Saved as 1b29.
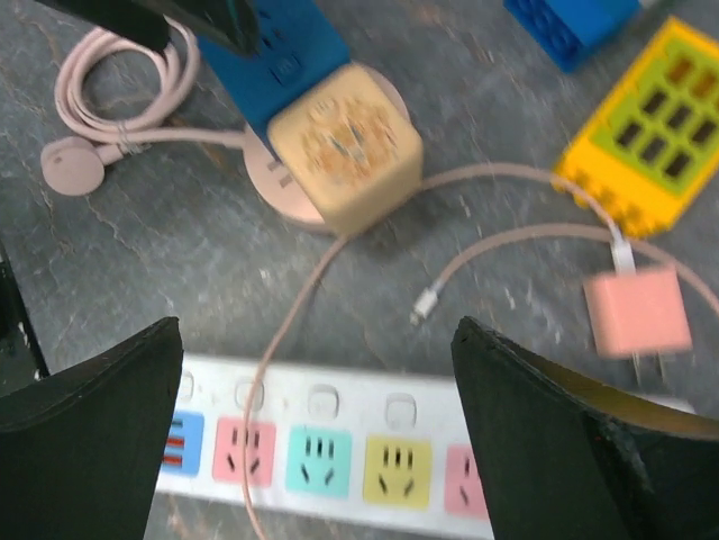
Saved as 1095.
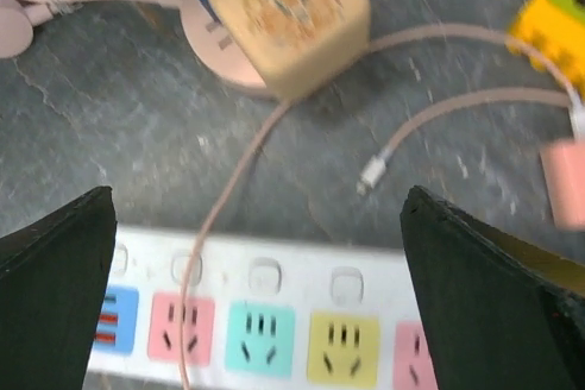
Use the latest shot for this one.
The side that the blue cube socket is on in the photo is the left.
